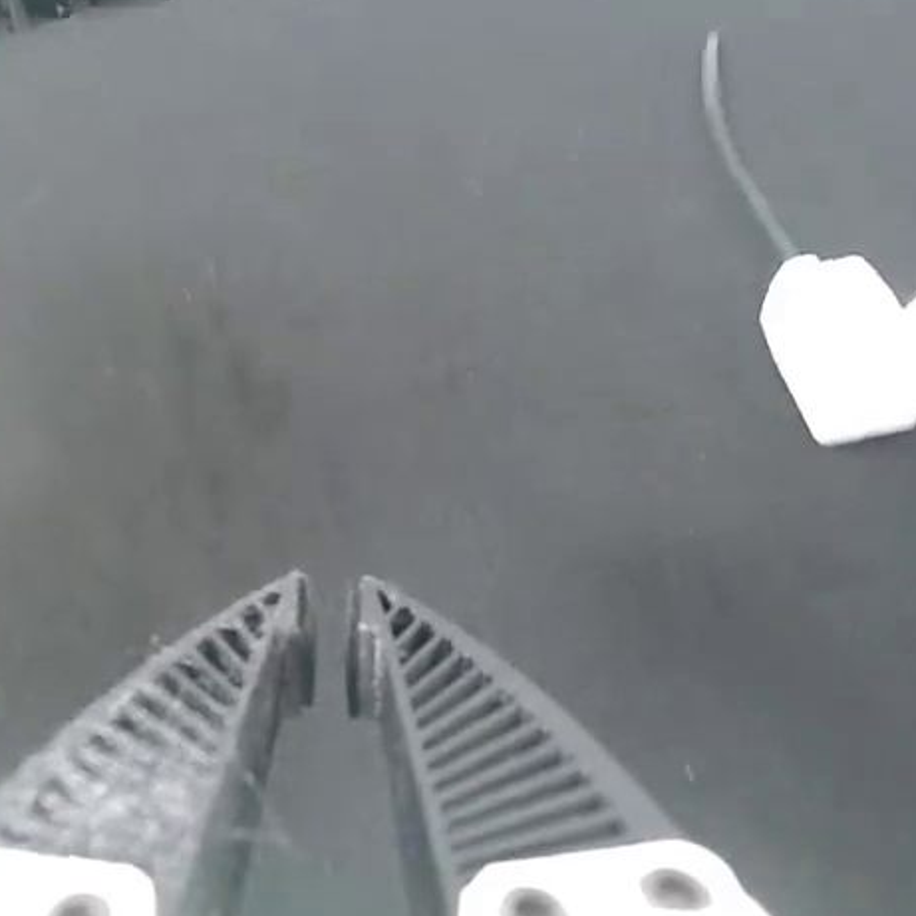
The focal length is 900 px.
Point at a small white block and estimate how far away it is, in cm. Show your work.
Location: (849, 348)
Edge pixels: (826, 445), (876, 271)
Apparent size = sqrt((876 - 826)**2 + (445 - 271)**2) = 181 px
Physical size ~ 4.7 cm
Depth = focal length * physical size / apparent size = 900 * 4.7 / 181 = 23.4 cm
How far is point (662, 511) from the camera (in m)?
0.239
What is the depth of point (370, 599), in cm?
12.9
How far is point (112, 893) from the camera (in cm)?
7.5
